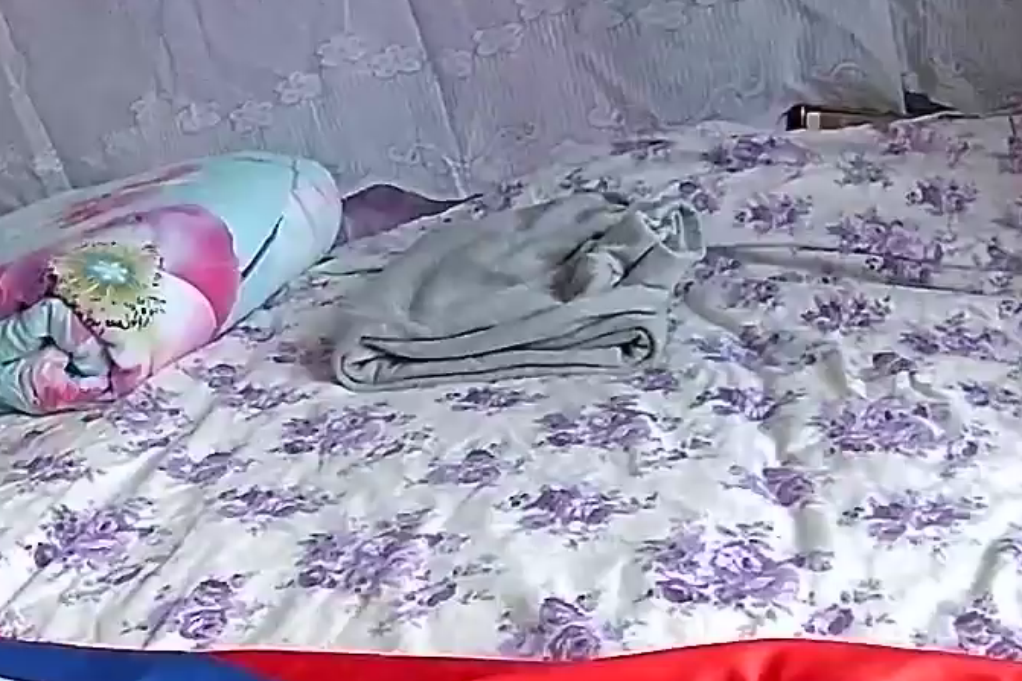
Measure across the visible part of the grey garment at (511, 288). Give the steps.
Physical size ≈ 24.5 cm
Edges: (350, 299), (684, 277)
Size in pixels = √((684 − 350)² + (299 − 277)²) = 335 px
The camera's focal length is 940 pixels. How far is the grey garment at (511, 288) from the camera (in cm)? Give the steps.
Distance from the camera = focal length × physical size / size in pixels = 940 × 24.5 / 335 = 68.7 cm
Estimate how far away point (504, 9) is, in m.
0.841
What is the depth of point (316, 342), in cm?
74.4
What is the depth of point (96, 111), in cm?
99.9
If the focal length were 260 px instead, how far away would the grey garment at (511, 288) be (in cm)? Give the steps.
Distance from the camera = focal length × physical size / size in pixels = 260 × 24.5 / 335 = 19.0 cm
